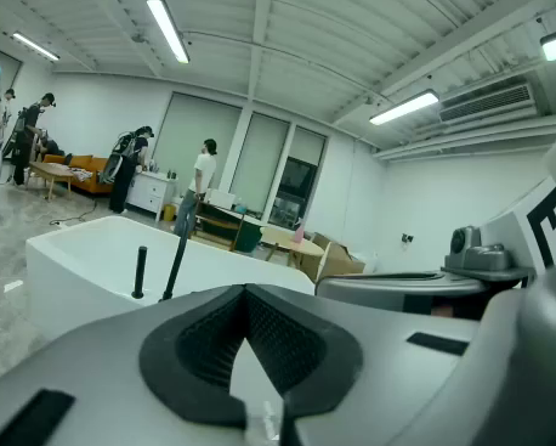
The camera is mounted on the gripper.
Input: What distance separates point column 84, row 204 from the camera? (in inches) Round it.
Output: Looks like 70 in.
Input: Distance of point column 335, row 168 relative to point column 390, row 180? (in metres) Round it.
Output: Approximately 1.16 m.
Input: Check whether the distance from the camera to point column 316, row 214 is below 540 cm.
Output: Yes
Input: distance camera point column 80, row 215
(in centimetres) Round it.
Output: Estimated at 152 cm.
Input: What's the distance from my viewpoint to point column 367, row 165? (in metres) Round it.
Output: 3.62 m, roughly.
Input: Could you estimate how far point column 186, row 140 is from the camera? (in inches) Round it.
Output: I'd estimate 115 in.
